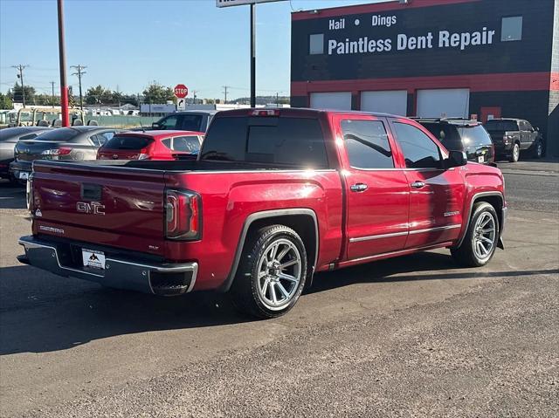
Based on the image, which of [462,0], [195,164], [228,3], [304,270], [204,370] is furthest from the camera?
[462,0]

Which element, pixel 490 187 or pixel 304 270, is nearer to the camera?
pixel 304 270

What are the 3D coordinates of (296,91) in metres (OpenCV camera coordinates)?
(1.17, -8.11, 43.00)

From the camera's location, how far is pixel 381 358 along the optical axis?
15.2 ft

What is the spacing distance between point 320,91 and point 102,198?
37790 mm

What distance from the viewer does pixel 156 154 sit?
1205 centimetres

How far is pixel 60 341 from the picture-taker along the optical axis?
4988 millimetres

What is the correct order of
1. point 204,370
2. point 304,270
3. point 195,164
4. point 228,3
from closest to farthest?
point 204,370
point 304,270
point 195,164
point 228,3

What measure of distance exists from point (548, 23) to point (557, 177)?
14.9m

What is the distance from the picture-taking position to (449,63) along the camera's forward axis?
36.0 metres

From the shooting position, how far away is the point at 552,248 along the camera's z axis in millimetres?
8906

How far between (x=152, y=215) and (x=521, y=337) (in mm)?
3132

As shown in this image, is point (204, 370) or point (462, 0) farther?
point (462, 0)

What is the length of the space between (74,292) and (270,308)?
2.24 meters

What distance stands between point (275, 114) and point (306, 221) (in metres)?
1.30

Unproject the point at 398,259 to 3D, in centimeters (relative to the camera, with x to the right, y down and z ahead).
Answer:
(156, 66, 817)

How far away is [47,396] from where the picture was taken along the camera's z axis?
13.1ft

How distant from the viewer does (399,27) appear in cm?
3759

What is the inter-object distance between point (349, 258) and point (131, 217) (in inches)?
89.2

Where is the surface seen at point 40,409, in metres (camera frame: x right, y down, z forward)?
(-1.46, 1.23, 3.82)

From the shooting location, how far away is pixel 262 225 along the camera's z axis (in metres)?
5.32

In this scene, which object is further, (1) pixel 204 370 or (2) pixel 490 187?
(2) pixel 490 187

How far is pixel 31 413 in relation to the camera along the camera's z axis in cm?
378
